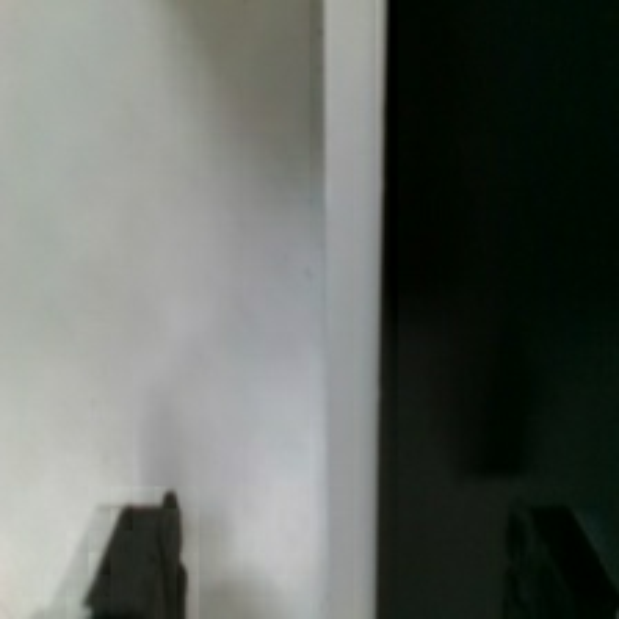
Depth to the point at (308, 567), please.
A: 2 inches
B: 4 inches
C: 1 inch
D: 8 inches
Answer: B
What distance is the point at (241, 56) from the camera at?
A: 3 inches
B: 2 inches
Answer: A
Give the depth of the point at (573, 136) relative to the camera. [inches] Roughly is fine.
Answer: 3 inches
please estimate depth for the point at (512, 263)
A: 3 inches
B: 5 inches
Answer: A
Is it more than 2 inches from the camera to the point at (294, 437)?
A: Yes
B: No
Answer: A
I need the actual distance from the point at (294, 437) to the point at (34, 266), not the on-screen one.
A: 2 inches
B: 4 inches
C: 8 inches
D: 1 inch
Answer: A
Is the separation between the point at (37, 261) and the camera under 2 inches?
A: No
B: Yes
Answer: A
